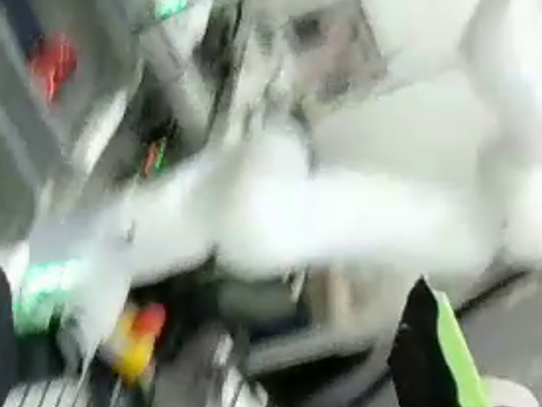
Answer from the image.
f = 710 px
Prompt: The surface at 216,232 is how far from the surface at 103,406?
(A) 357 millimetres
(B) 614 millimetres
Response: (A) 357 millimetres

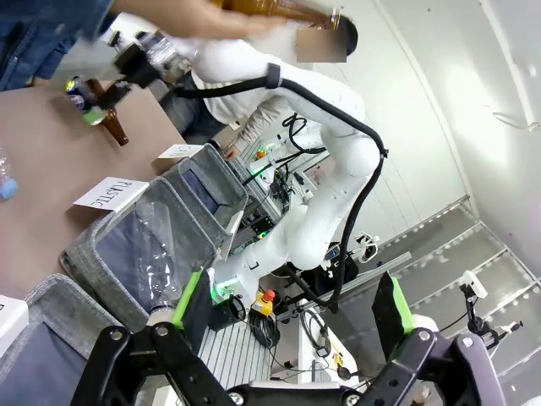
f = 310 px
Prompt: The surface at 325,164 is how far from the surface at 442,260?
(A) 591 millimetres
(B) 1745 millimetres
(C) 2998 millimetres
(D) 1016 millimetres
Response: (B) 1745 millimetres

